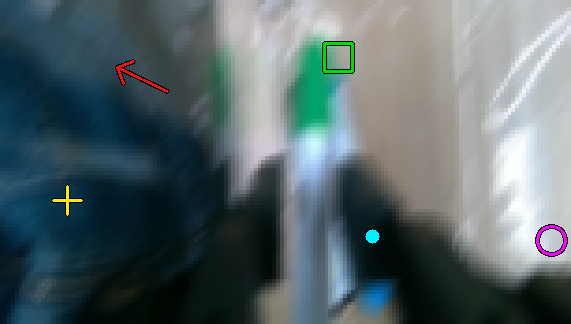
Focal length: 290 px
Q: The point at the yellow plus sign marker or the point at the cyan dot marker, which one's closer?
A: point at the cyan dot marker
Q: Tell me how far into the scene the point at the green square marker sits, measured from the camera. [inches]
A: 6.5
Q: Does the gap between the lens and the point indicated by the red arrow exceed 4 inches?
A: Yes
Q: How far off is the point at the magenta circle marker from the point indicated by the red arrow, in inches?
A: 12.1
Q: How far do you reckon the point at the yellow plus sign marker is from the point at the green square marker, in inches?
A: 6.5
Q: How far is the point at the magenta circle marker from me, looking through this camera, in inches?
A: 6.2
